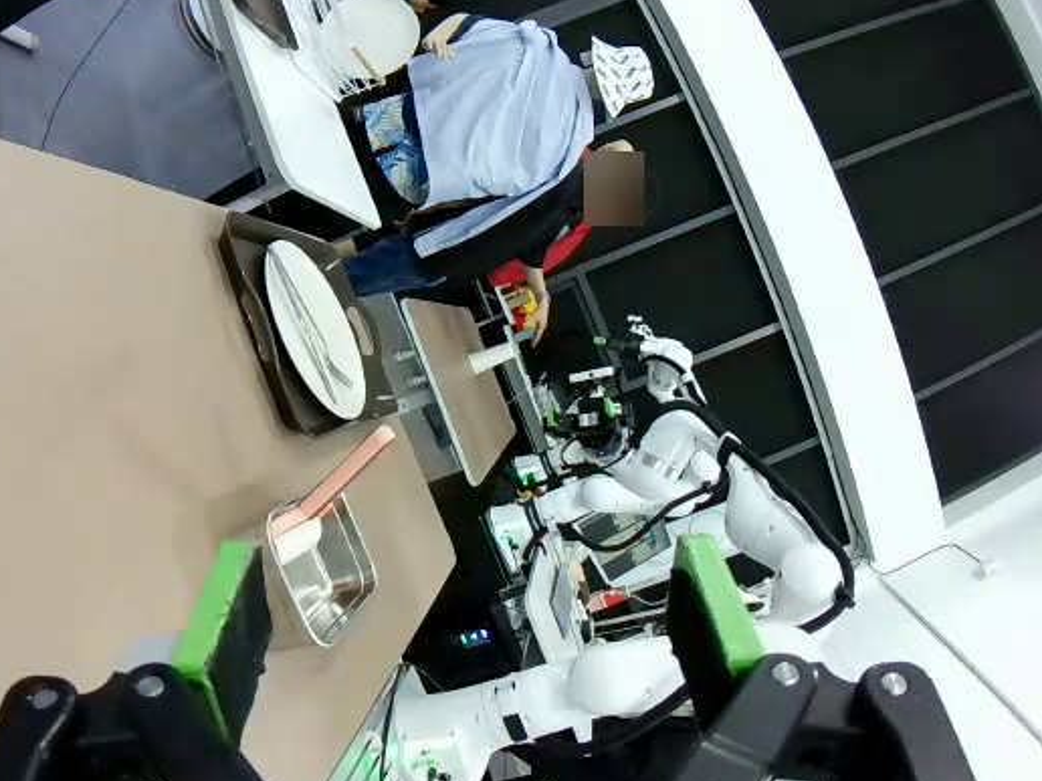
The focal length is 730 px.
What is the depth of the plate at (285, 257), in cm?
95.7
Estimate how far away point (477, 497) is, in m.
2.150
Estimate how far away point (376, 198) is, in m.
2.052
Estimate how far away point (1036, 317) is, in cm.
369.6
